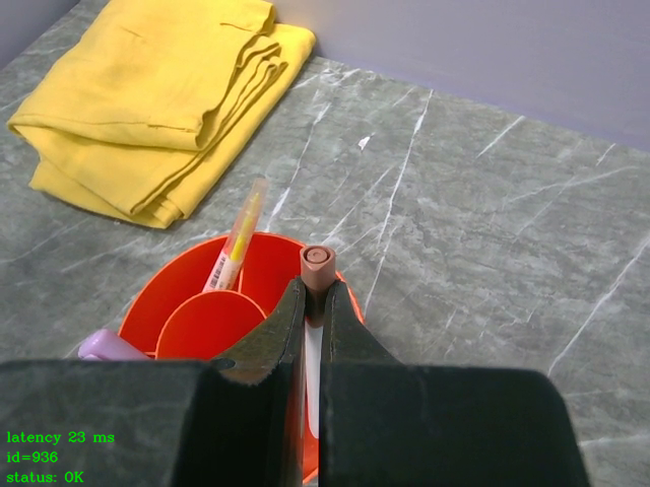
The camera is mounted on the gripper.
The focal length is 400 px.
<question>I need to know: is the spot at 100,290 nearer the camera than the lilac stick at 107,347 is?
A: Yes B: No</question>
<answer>B</answer>
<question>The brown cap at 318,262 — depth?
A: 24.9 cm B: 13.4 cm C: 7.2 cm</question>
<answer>B</answer>
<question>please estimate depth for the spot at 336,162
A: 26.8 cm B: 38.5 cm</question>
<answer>B</answer>
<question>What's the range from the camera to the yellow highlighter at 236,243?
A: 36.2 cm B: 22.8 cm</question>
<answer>B</answer>
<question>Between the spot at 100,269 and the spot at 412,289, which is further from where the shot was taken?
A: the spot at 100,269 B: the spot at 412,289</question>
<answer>A</answer>
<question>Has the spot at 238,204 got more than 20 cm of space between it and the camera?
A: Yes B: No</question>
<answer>A</answer>
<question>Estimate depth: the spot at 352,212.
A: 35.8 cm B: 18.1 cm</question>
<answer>A</answer>
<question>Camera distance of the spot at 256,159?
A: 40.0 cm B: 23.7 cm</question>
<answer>A</answer>
